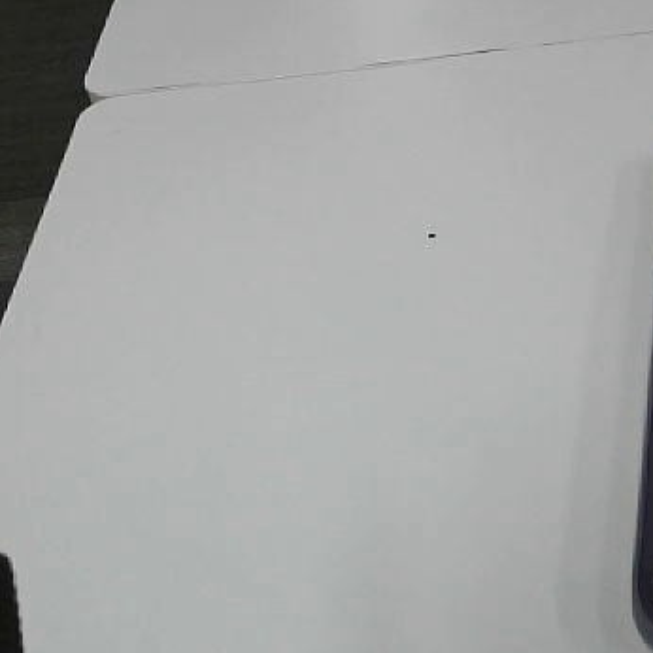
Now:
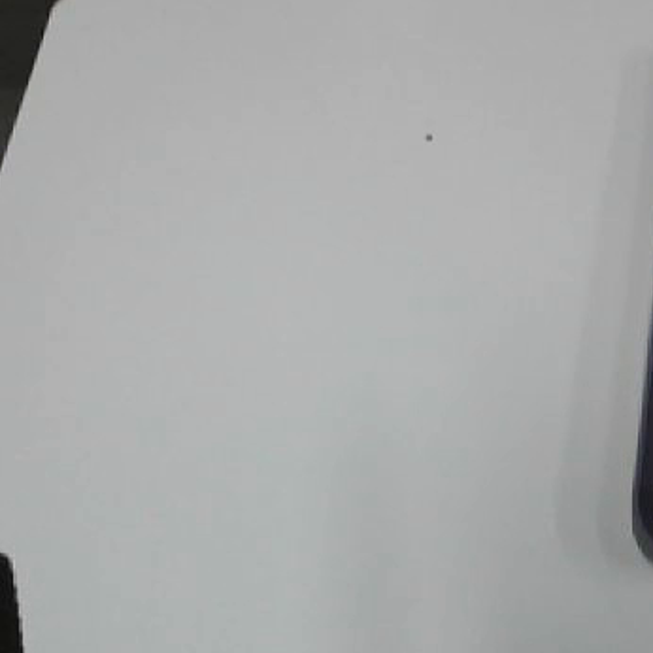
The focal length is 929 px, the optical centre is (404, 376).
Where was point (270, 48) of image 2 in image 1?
[280, 156]
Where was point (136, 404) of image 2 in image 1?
[142, 492]
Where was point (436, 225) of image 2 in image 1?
[437, 319]
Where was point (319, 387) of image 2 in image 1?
[322, 475]
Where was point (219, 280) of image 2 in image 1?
[226, 372]
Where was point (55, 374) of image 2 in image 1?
[64, 463]
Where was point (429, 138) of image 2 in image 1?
[432, 236]
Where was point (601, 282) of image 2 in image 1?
[596, 373]
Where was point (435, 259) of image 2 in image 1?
[435, 351]
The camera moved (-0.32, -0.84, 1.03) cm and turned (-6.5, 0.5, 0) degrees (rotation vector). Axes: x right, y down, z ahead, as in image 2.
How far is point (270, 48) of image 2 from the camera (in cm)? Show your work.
Same point in image 1: (280, 156)
Lens distortion: small
Without the rotation = (280, 156) rotated by (6.5, -0.5, 0) degrees = (267, 41)
Parallax in y = 41 - 48 = -7 px, too small to triangulate
Estimated depth ≈ 58.6 cm
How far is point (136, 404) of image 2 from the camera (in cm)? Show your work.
Same point in image 1: (142, 492)
Lens distortion: small
Without the rotation = (142, 492) rotated by (6.5, -0.5, 0) degrees = (135, 386)
Parallax in y = 386 - 404 = -18 px
Pixels from centre = 386 - 376 = 10 px
Depth = (focal length × move down - pixels from centre × move ahead) / parallax = (929 × (-0.84) - 10 × 1.03) / (-18) = (-780.36 - 10.3) / (-18) = -790.66 / (-18) = 43.9 cm
